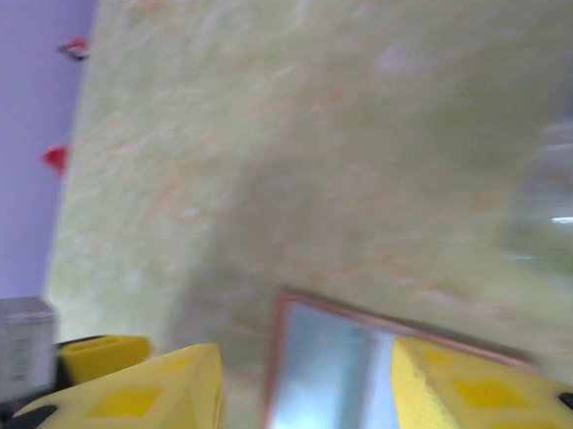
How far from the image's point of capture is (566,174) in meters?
0.176

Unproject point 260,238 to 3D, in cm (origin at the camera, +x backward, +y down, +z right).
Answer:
(-29.8, 1.8, -2.0)

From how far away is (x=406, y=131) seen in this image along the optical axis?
9.06 inches

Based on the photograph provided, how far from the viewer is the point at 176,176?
37.6 cm

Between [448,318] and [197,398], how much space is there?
168mm

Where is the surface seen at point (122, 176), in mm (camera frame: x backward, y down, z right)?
(-444, -44, -188)

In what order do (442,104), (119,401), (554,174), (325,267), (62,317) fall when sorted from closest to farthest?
(119,401) → (554,174) → (442,104) → (325,267) → (62,317)

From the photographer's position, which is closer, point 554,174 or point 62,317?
point 554,174

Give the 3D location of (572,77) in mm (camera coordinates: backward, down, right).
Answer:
(-178, -66, 138)

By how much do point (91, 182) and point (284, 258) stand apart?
335mm

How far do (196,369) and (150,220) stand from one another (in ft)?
1.131

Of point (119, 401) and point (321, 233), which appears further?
point (321, 233)

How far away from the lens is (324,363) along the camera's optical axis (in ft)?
0.788

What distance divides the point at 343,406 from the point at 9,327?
0.595 ft

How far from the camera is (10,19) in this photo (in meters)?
0.536

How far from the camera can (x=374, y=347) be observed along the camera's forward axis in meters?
0.222

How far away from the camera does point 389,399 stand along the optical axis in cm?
21.3

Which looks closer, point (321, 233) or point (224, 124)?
point (321, 233)

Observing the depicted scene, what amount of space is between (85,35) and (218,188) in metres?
0.459

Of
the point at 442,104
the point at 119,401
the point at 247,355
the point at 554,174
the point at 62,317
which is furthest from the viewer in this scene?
the point at 62,317

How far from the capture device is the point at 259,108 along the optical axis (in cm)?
31.3

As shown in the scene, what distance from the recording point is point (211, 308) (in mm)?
326

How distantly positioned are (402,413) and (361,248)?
0.528ft
